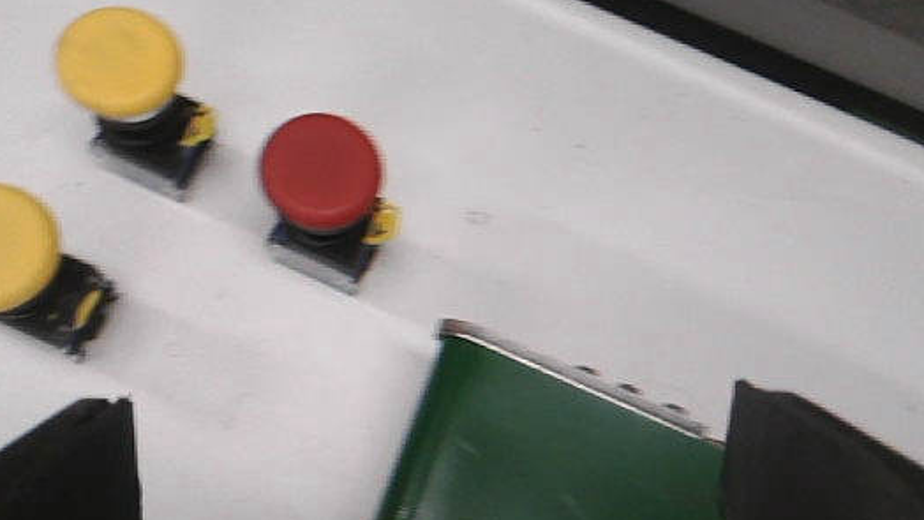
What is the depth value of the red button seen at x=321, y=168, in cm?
26.2 cm
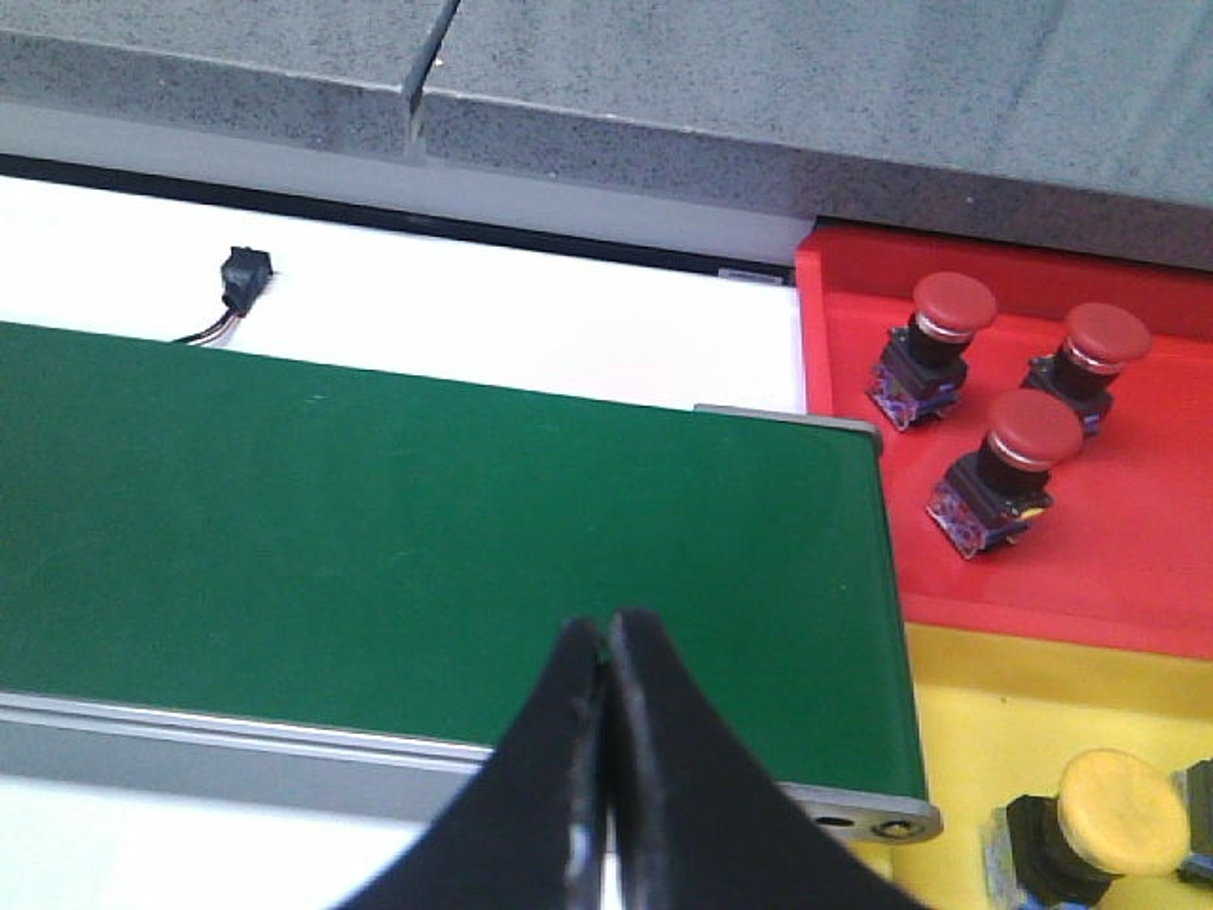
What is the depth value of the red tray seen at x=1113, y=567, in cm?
43.0 cm
